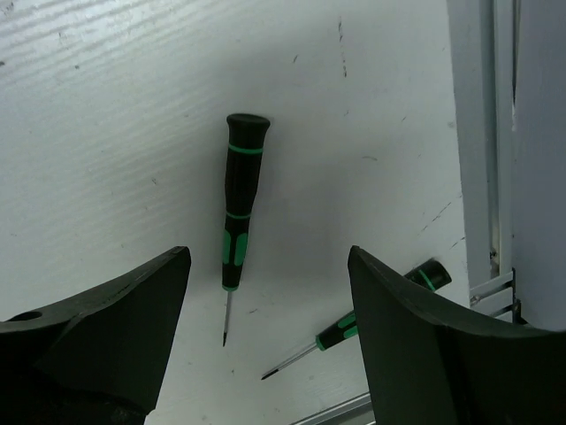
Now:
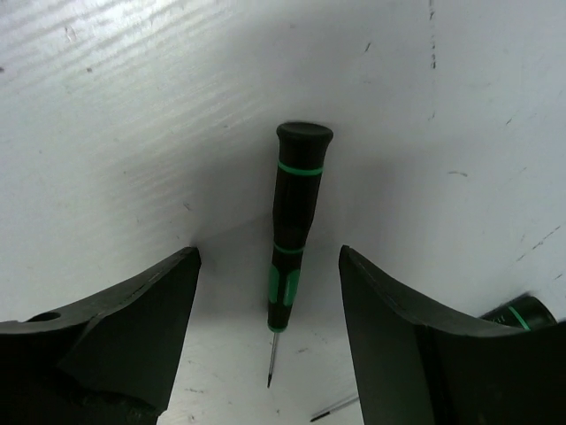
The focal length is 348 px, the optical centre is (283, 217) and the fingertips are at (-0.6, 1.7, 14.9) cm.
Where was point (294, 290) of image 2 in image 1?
[243, 252]
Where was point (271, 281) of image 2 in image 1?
[224, 244]
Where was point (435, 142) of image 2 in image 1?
[350, 133]
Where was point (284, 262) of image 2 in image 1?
[234, 226]
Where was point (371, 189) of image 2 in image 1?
[303, 168]
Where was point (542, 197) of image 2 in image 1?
[435, 178]
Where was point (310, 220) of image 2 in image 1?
[255, 190]
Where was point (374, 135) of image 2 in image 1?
[303, 126]
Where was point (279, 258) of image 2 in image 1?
[231, 224]
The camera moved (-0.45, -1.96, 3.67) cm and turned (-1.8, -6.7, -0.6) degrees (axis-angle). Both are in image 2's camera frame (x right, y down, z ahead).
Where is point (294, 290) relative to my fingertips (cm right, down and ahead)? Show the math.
Same point in image 1: (243, 252)
Lens distortion: small
With the camera's turn undone = (243, 252) rotated by (1.8, 6.7, 0.6) degrees = (284, 241)
Parallax in y = 241 − 290 = -49 px
Pixels from centre = 241 − 217 = 24 px
Depth = (focal length × move down − pixels from centre × move ahead) ÷ parallax = (348 × (-1.96) − 24 × 3.67) ÷ (-49) = (-682.08 − 88.08) ÷ (-49) = -770.16 ÷ (-49) = 15.7 cm
Right of the camera = (x − centre x) × depth ÷ focal length = (294 − 283) × 15.7 ÷ 348 = 0.5 cm
Down from the camera = (y − centre y) × depth ÷ focal length = (290 − 217) × 15.7 ÷ 348 = 3.3 cm
Offset = (right, down, depth) − fingertips = (0.5, 3.3, 15.7) − (-0.6, 1.7, 14.9) = (1.1, 1.6, 0.8) cm
Between the fingers? maybe
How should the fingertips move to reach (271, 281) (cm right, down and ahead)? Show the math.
Same point in image 1: (224, 244)
Lens distortion: small
With the camera's turn undone = (224, 244) rotated by (1.8, 6.7, 0.6) degrees = (265, 232)
Parallax in y = 232 − 281 = -49 px
Pixels from centre = 232 − 217 = 15 px
Depth = (focal length × move down − pixels from centre × move ahead) ÷ parallax = (348 × (-1.96) − 15 × 3.67) ÷ (-49) = (-682.08 − 55.05) ÷ (-49) = -737.13 ÷ (-49) = 15.0 cm
Right of the camera = (x − centre x) × depth ÷ focal length = (271 − 283) × 15.0 ÷ 348 = -0.5 cm
Down from the camera = (y − centre y) × depth ÷ focal length = (281 − 217) × 15.0 ÷ 348 = 2.8 cm
Offset = (right, down, depth) − fingertips = (-0.5, 2.8, 15.0) − (-0.6, 1.7, 14.9) = (0.1, 1.1, 0.1) cm
Between the fingers? yes
